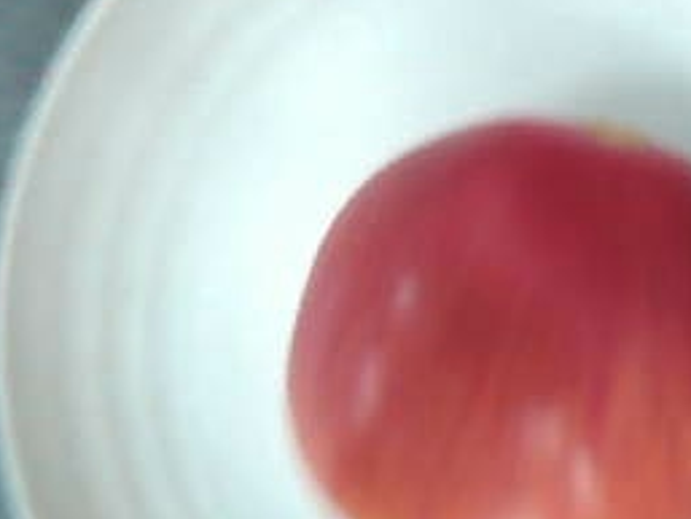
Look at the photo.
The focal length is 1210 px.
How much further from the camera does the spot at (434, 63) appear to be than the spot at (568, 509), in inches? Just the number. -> 2.9
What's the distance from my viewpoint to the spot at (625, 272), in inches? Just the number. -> 6.4
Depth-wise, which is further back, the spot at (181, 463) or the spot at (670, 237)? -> spot at (181, 463)
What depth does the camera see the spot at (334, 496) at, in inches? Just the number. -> 7.2
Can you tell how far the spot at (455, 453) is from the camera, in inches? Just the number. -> 6.5
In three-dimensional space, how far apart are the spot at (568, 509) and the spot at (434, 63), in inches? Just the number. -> 4.1
